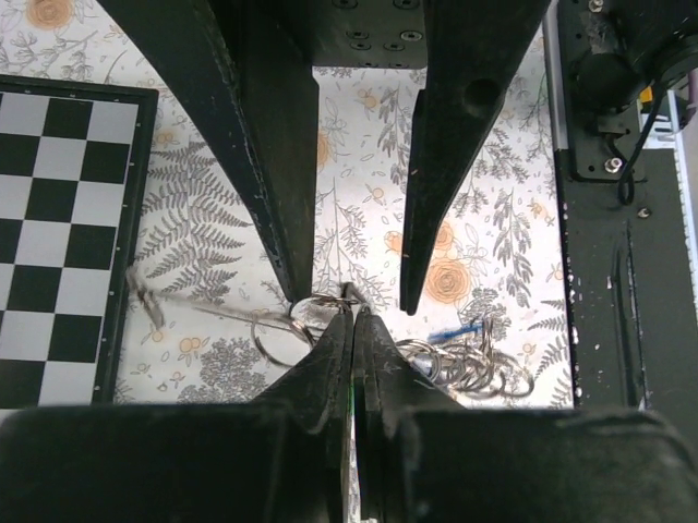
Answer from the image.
Of the spot at pixel (x=226, y=372) and the spot at pixel (x=509, y=143), which has the smaller depth? -> The spot at pixel (x=226, y=372).
From the camera, how far is the spot at pixel (x=152, y=263)? Roughly is fine. -> 16 inches.
What's the depth of the spot at pixel (x=681, y=281) in this frame? Roughly is fine. -> 16 inches.
If you stretched a string from the spot at pixel (x=152, y=263) straight to the spot at pixel (x=226, y=372), how long would it be? Roughly is fine. -> 4 inches.
Next, the distance between the spot at pixel (x=218, y=284) and the spot at pixel (x=681, y=281). Roughly is fine. -> 16 inches.
